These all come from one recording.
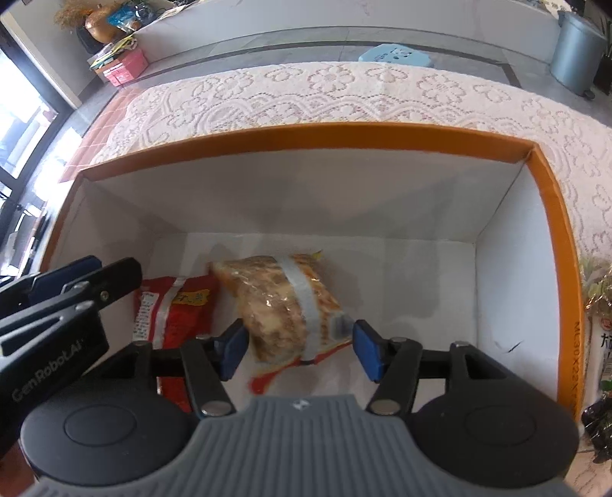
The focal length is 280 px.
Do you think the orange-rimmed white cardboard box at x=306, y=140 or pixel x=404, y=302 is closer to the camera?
the orange-rimmed white cardboard box at x=306, y=140
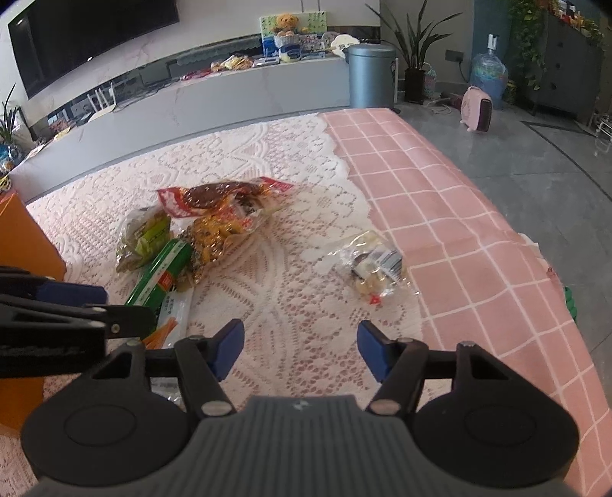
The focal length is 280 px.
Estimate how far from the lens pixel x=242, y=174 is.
33.0cm
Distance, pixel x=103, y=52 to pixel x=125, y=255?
175.5cm
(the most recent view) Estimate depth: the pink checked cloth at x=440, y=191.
28.0cm
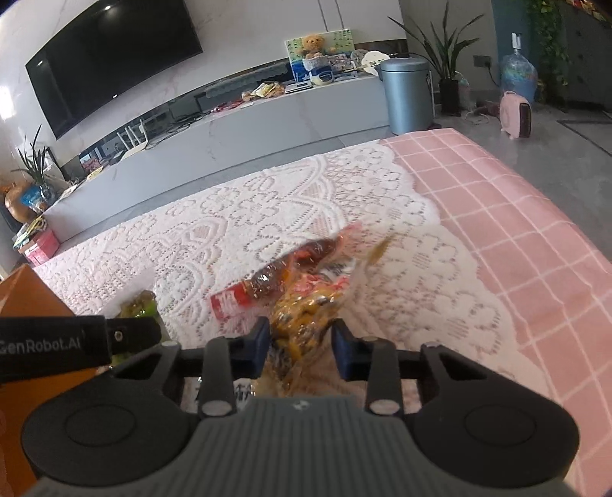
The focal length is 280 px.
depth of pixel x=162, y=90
136.7cm
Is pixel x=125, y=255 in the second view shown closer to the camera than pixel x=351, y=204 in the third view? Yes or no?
yes
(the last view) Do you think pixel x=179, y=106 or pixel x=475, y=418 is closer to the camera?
pixel x=475, y=418
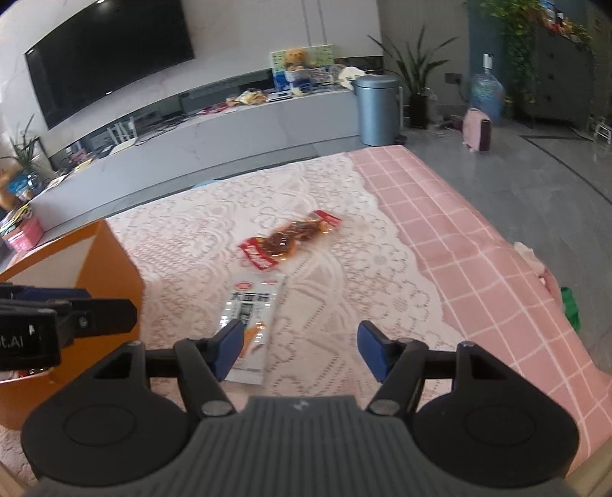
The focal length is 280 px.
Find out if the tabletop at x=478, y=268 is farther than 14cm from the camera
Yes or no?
yes
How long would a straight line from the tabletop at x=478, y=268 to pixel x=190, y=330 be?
33.5cm
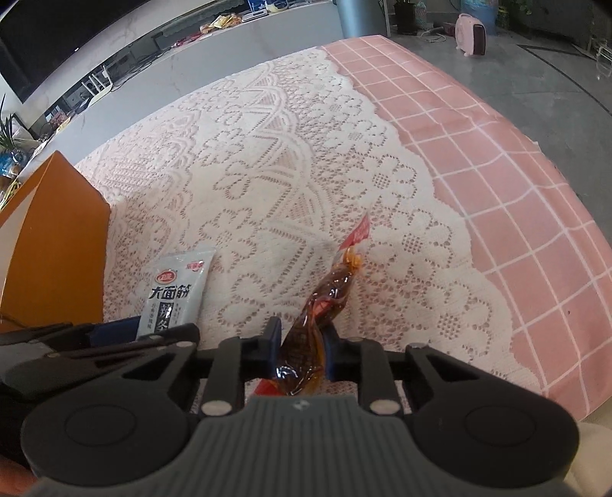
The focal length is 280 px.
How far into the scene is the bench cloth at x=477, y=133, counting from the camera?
23.0cm
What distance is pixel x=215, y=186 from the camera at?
27.2cm
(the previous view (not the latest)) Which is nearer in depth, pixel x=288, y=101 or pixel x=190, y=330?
pixel x=190, y=330
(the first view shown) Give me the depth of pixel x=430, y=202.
15.5cm
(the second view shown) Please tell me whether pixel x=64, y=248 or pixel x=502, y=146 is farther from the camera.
pixel x=502, y=146
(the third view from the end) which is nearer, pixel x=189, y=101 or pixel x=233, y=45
pixel x=233, y=45
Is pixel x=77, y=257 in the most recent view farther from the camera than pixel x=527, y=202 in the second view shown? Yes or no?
no
